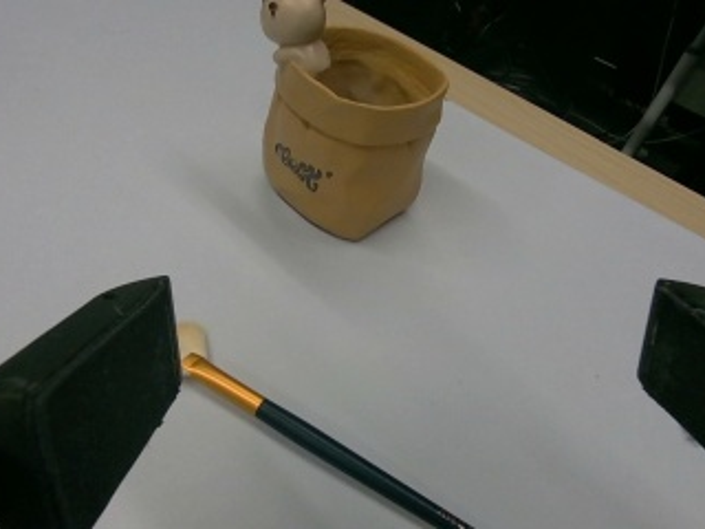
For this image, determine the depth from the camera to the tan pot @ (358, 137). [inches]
7.8
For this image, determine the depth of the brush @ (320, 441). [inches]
6.6
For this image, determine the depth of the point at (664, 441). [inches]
7.5
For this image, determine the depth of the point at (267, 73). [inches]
13.8
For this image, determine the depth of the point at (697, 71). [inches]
48.3
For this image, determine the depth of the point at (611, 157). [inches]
14.6
